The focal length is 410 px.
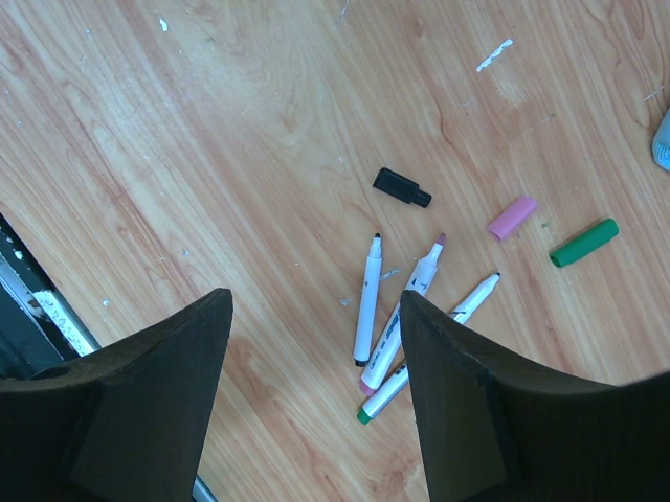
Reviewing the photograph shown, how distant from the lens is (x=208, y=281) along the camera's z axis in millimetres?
249

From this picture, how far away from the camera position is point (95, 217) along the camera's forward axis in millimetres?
237

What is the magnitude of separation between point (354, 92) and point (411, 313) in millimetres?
152

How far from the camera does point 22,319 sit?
246mm

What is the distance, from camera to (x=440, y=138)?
24.2 cm

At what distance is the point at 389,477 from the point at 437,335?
0.231 meters

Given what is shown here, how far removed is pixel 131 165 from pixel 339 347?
0.167 metres

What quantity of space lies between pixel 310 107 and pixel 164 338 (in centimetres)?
17.3

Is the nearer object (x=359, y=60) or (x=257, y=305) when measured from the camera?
(x=359, y=60)

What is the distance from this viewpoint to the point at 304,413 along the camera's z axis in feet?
0.886

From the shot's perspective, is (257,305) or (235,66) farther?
(257,305)

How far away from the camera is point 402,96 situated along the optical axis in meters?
0.236

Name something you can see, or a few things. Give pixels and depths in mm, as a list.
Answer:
- loose black cap [403,187]: 235 mm
- pink cap [512,217]: 245 mm
- green cap [585,241]: 251 mm

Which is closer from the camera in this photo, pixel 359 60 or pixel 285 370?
pixel 359 60

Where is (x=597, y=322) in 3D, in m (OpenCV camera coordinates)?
(0.179, 0.050, 0.272)

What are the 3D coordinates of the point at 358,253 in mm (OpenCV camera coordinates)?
(16, 3, 252)

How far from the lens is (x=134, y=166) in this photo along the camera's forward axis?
233 millimetres

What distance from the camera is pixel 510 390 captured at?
61 millimetres
